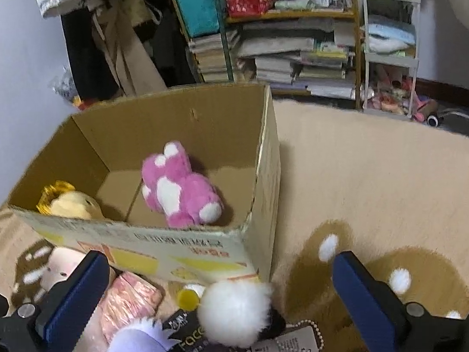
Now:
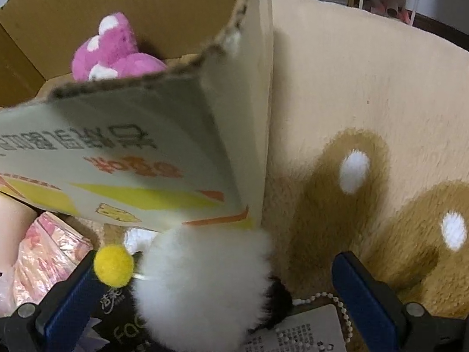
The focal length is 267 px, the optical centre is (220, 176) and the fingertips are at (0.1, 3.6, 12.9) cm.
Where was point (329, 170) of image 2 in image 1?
[312, 247]
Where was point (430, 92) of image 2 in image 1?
[396, 181]
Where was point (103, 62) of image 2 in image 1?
[169, 178]
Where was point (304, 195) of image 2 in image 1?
[295, 263]
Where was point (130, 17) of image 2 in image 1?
[185, 144]
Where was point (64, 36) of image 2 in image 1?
[128, 143]
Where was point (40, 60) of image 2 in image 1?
[107, 157]
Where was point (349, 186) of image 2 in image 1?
[324, 257]
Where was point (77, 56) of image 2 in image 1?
[145, 165]
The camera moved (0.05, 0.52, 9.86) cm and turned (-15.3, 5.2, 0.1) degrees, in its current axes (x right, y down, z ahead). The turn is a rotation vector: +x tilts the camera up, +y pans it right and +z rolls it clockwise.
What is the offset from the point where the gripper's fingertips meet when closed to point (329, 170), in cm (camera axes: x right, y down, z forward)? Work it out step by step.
Match in image 1: (312, 247)
Lens distortion: small
Without the rotation = (312, 247) rotated by (15.3, -5.2, -0.1) degrees = (283, 173)
Shift in x = 283 - 329 = -46 px
Pixels from centre = 283 - 220 = 63 px
Depth = (focal length * move right - pixels from centre * move ahead) / shift = (267 * 0.05 - 63 * 9.86) / (-46) = (13.35 - 621.18) / (-46) = -607.83 / (-46) = 13.2 cm
Right of the camera ~ 5.7 cm
Down from the camera ~ -0.3 cm
Offset = (right, down, depth) - fingertips = (5.7, -0.3, 13.2) - (0.1, 3.6, 12.9) = (5.6, -3.9, 0.3) cm
Between the fingers? no
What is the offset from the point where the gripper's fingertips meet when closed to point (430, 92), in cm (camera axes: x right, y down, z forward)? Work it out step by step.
Match in image 1: (396, 181)
Lens distortion: too large to triangulate
Depth by eye ~ 15.5 cm
Right of the camera ~ 16.7 cm
Down from the camera ~ -6.7 cm
Offset = (right, down, depth) - fingertips = (16.7, -6.7, 15.5) - (0.1, 3.6, 12.9) = (16.6, -10.3, 2.6) cm
Between the fingers? no
